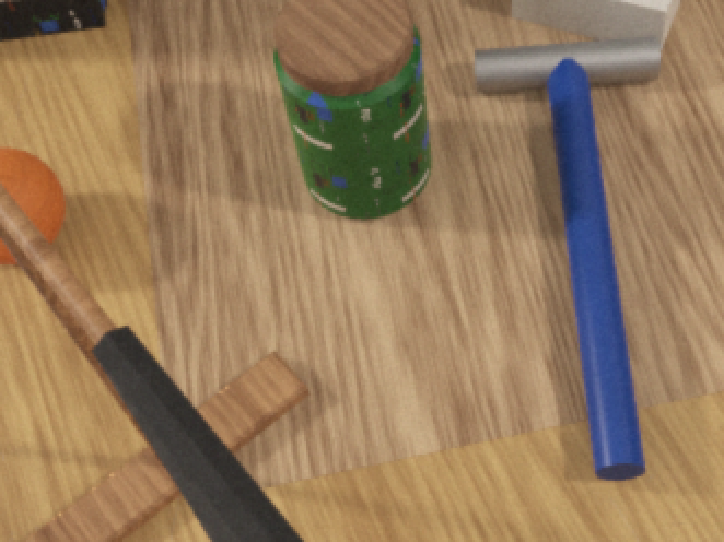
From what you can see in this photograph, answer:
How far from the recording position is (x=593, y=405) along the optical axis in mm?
577

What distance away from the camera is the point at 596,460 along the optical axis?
1.857ft

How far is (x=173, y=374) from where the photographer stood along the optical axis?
63.4cm

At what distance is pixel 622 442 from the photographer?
560 millimetres

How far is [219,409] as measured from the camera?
0.607 metres

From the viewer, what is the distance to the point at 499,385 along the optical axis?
61.0 cm

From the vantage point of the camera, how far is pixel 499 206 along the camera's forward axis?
2.187ft
